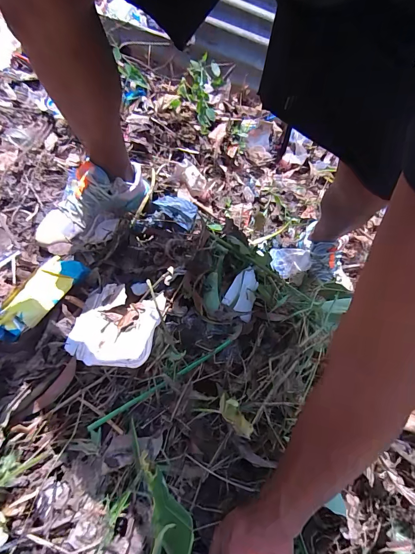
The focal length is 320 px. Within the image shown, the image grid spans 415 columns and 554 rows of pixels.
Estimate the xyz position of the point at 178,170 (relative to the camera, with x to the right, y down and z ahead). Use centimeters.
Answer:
(-7.8, -28.6, 87.3)

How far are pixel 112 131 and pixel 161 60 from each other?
76.6 cm

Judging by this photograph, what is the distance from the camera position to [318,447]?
0.957 feet

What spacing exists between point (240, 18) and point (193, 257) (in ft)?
3.373

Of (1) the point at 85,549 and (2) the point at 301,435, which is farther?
(1) the point at 85,549

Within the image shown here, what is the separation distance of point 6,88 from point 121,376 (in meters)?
0.926

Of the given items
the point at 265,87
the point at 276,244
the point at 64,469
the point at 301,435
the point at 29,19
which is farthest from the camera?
the point at 276,244

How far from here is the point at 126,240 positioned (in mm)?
725

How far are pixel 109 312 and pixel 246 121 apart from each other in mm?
828

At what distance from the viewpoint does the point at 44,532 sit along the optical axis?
0.399 metres

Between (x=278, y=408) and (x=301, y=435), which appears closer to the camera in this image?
(x=301, y=435)

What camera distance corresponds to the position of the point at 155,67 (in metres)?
1.160

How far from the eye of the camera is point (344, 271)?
96.0 cm

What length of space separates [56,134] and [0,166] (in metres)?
0.163

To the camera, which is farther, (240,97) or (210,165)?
(240,97)

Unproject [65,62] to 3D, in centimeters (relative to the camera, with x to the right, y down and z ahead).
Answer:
(-18.9, -28.6, 43.2)

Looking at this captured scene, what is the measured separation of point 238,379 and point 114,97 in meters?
0.518

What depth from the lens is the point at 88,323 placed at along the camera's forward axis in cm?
56.1

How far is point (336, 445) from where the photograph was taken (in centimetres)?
27.1

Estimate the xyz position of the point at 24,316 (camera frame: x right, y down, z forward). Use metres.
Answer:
(-0.300, 0.065, 0.532)

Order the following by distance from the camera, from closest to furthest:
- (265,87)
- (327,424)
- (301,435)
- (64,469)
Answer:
1. (327,424)
2. (301,435)
3. (64,469)
4. (265,87)

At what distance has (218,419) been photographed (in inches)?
20.73

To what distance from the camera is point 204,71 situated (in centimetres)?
96.2
